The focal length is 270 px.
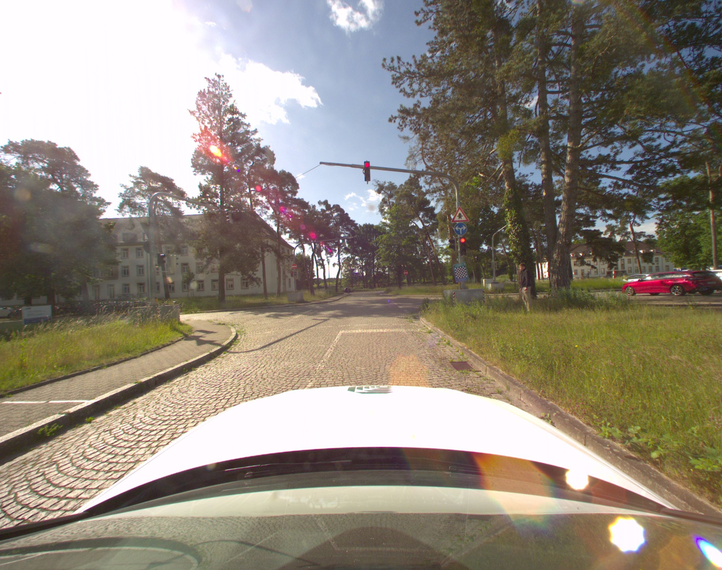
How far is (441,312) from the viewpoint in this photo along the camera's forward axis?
992 centimetres

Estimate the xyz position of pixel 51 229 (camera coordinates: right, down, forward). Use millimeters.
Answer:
(-25421, -4292, 21814)

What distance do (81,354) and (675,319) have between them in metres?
12.4

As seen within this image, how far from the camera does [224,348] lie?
25.5 ft

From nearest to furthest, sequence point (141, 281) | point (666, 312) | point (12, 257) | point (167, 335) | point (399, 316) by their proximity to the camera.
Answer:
point (666, 312), point (167, 335), point (399, 316), point (12, 257), point (141, 281)

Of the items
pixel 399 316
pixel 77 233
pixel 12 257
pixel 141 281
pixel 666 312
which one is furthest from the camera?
pixel 141 281

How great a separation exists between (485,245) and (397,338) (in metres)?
41.4

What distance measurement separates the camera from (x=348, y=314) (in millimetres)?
14456

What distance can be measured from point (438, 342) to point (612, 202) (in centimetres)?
1277

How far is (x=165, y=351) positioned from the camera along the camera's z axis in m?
7.22

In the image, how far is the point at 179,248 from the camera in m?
45.1

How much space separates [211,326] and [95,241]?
2480 centimetres

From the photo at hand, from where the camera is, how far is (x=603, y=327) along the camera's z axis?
226 inches

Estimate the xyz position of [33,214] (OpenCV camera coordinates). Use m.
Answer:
(-30.09, -6.12, 24.42)

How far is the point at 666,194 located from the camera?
12.1 metres

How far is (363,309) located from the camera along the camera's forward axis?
1737 cm

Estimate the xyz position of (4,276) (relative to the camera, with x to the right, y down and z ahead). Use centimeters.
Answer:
(-2883, -54, 2151)

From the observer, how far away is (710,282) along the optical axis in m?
14.7

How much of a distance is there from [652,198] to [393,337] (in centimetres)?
1410

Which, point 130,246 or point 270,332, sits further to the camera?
point 130,246

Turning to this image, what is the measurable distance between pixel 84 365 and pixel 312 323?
7.24 m

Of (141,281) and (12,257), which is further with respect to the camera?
(141,281)

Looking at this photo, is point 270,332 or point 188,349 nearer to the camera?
point 188,349
